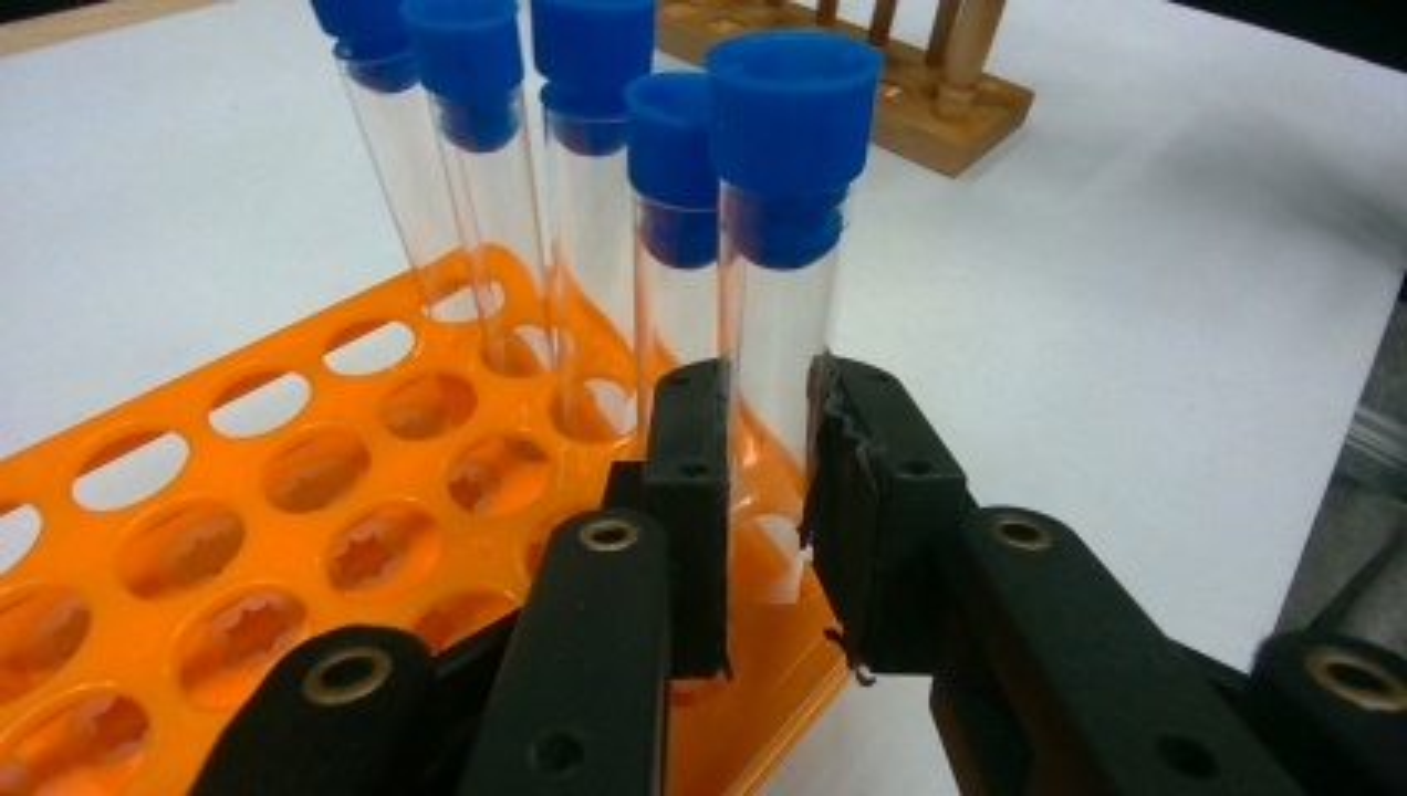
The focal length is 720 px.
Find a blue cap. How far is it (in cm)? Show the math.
Pixel: (462, 31)
Endpoints: (423, 76), (522, 76)
Size in pixels = 522 - 423 = 99 px
True size ≈ 1.4 cm
Distance = focal length × true size / size in pixels = 720 × 1.4 / 99 = 10.2 cm
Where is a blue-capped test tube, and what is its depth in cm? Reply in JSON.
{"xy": [768, 84], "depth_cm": 5.5}
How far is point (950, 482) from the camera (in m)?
0.076
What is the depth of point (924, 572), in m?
0.079
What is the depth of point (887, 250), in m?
0.257
